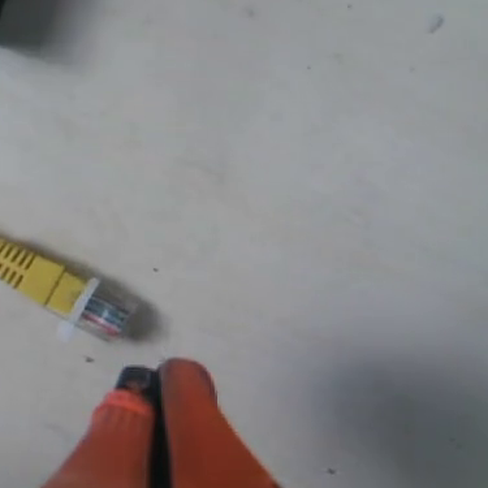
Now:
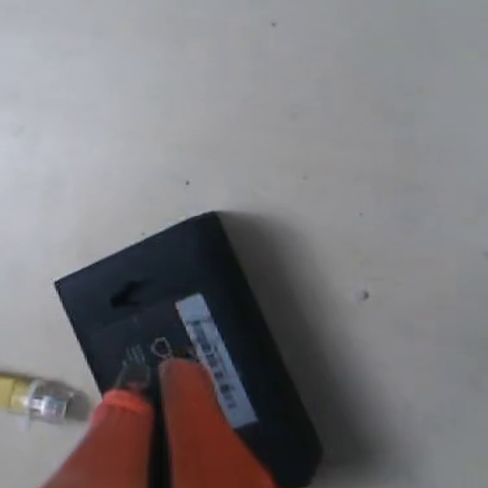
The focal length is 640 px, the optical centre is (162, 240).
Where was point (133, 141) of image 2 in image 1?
out of view
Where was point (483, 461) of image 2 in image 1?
out of view
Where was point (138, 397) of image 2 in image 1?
on the gripper
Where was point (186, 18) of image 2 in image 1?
out of view
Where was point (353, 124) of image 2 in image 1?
out of view
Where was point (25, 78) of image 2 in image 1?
out of view
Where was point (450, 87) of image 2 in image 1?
out of view
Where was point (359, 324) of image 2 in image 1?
out of view
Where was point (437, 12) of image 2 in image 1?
out of view
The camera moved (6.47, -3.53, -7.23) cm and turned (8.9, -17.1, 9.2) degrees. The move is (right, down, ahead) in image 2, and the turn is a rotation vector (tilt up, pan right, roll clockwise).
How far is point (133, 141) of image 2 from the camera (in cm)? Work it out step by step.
Same point in image 1: out of view, so can't triangulate
Depth by eye ≈ 21.2 cm
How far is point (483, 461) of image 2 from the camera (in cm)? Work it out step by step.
Same point in image 1: out of view, so can't triangulate
Depth by eye ≈ 18.1 cm
